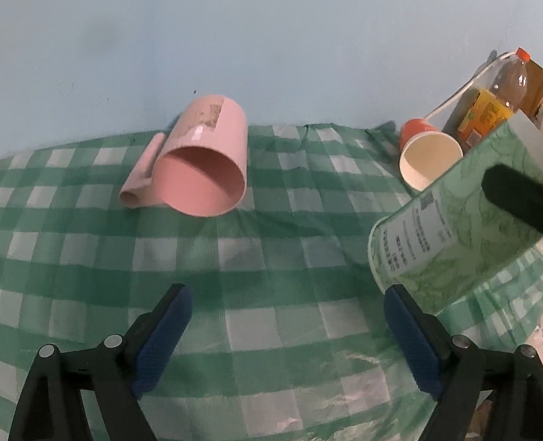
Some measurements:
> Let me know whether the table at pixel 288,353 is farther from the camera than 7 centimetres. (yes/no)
yes
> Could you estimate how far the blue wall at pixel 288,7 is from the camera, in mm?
214 millimetres
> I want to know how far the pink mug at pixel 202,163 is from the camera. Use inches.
9.9 inches
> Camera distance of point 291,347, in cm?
17.0 centimetres
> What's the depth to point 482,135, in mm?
370 millimetres
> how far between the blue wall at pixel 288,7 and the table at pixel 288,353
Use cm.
31.9 centimetres
